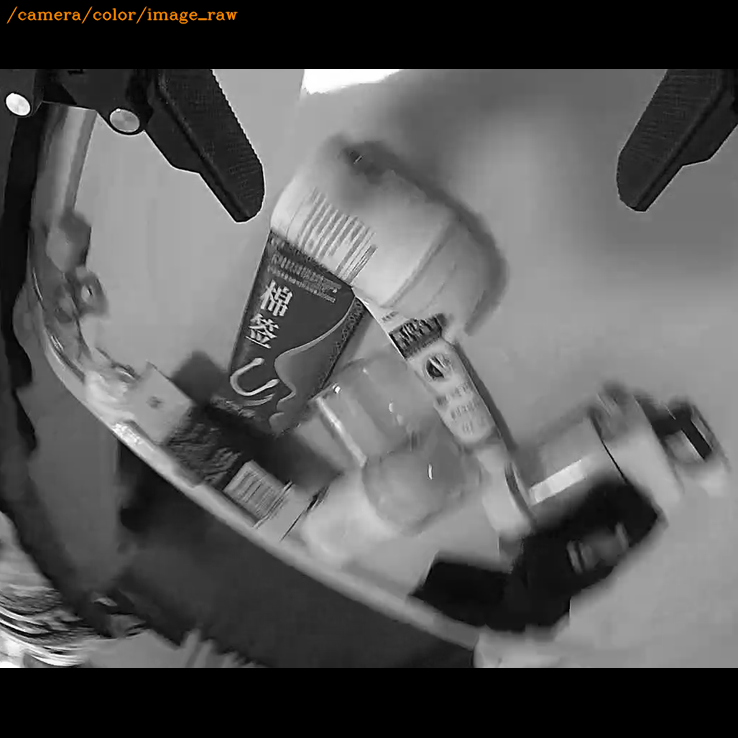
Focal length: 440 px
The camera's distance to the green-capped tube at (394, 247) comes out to 15.1 cm.
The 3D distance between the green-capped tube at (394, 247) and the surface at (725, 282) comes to 15.2 cm.
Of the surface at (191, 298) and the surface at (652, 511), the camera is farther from the surface at (191, 298).
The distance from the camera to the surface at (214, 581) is 119.7 cm.
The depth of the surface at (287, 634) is 124.7 cm.
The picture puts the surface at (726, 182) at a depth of 13.0 cm.
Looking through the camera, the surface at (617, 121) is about 13.6 cm away.
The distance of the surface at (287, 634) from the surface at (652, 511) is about 141.7 cm.
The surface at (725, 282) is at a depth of 14.9 cm.
